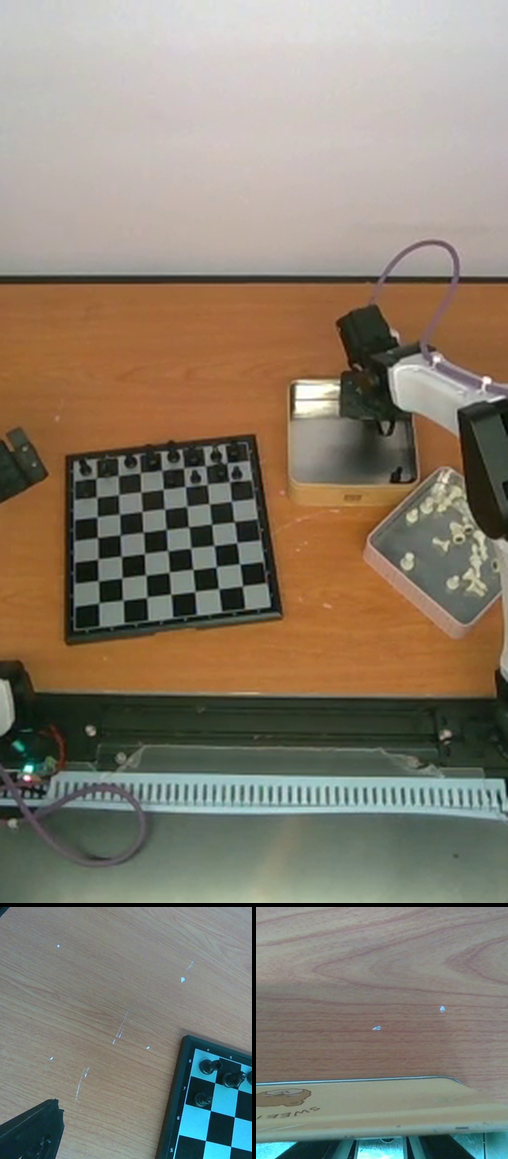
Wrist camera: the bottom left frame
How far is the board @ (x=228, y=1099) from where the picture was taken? 24.3 cm
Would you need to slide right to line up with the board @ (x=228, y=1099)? Yes
